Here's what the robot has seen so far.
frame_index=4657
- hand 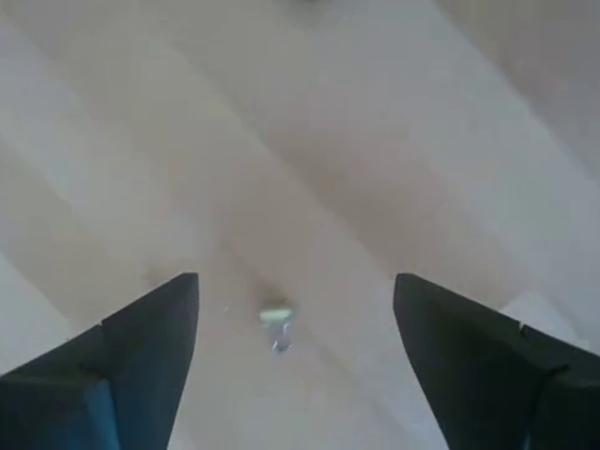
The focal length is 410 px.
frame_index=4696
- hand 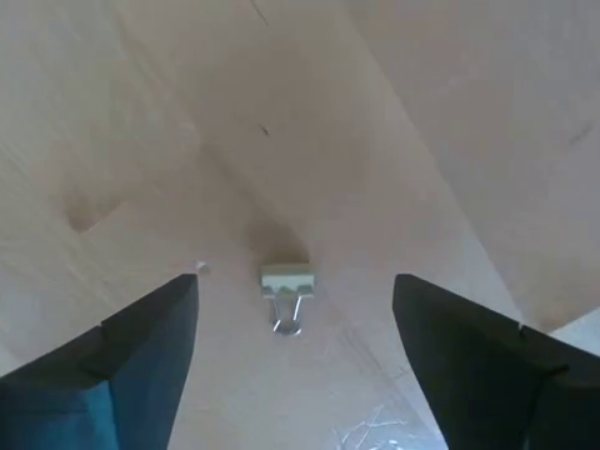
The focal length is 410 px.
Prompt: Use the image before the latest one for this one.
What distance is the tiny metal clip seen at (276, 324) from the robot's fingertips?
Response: 3.8in.

